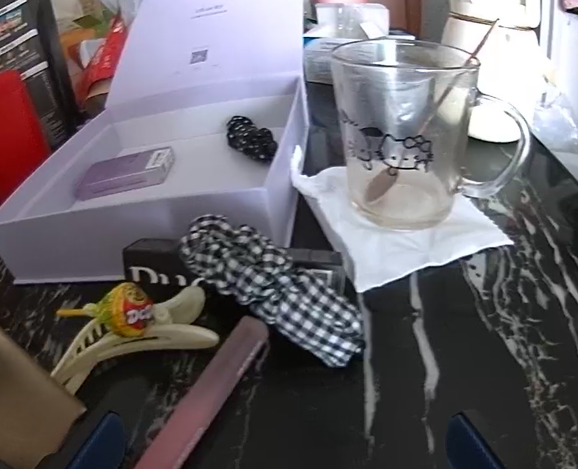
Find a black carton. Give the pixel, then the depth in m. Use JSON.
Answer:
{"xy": [151, 270], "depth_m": 0.197}

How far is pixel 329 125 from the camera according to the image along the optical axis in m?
0.394

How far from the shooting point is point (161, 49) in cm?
40.7

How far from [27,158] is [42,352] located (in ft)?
0.804

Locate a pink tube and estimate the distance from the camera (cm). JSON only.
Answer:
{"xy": [193, 429], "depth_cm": 14.6}

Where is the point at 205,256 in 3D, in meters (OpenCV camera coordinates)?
(-0.036, 0.009, 0.169)

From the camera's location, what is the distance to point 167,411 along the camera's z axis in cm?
16.3

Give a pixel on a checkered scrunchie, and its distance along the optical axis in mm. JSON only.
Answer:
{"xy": [275, 295], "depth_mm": 164}

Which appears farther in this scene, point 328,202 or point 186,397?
point 328,202

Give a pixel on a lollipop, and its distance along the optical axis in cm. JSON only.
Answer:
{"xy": [129, 314], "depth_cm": 16.5}

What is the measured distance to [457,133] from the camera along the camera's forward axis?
0.197 m

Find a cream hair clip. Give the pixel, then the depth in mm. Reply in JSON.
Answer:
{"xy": [142, 343], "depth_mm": 185}

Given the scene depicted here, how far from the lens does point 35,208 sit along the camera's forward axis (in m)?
0.285

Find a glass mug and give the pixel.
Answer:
(403, 136)

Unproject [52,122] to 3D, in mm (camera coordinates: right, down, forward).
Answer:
(-298, -155, 424)

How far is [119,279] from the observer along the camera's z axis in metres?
0.242

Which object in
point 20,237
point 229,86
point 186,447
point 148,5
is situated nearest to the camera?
point 186,447

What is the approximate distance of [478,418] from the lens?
0.090 metres

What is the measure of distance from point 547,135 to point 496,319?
1.907 m

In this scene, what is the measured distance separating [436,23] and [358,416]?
0.866 m

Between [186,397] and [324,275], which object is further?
[324,275]

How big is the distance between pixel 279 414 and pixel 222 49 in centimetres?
37.0

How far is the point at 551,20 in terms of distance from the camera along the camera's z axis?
4.404ft
